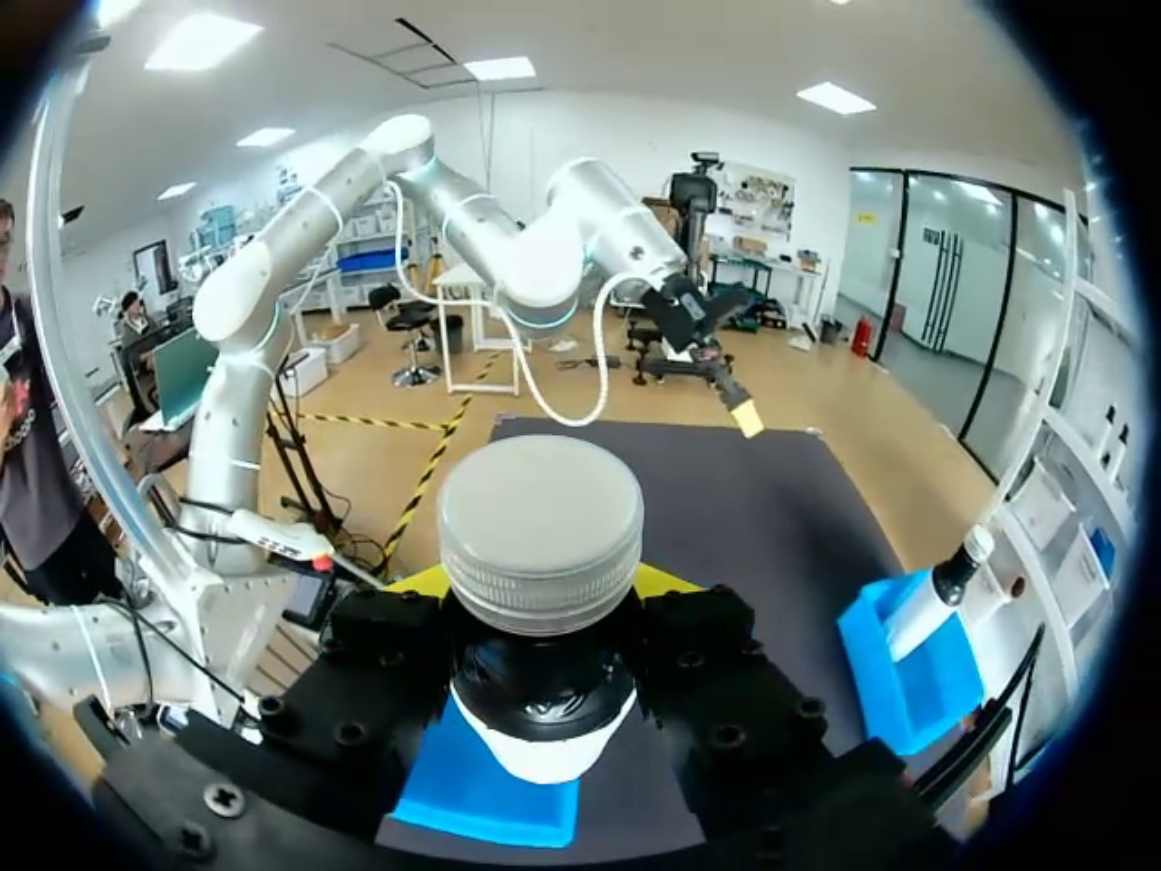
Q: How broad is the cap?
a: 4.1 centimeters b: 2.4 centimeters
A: a
